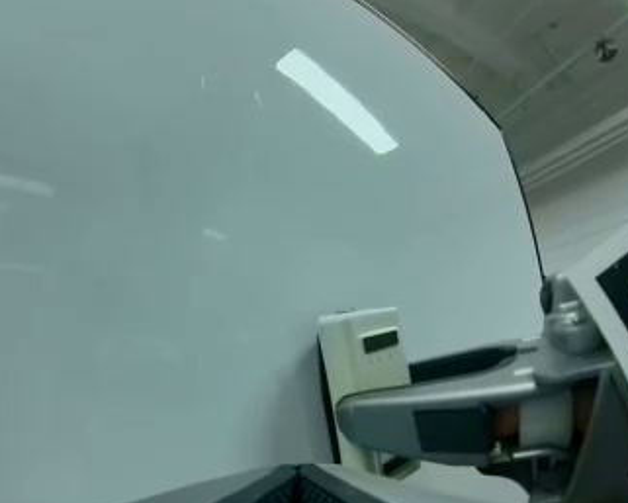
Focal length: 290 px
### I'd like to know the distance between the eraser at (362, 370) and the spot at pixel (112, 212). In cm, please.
They're about 17.3 cm apart.

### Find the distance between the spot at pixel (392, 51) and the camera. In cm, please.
Roughly 46.7 cm from the viewpoint.

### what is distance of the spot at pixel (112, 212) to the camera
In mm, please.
Roughly 152 mm.

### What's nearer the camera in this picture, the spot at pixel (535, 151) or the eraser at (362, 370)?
Going with the eraser at (362, 370).

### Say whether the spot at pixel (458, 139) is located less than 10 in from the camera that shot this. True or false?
false

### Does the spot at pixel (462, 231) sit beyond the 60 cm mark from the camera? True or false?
false

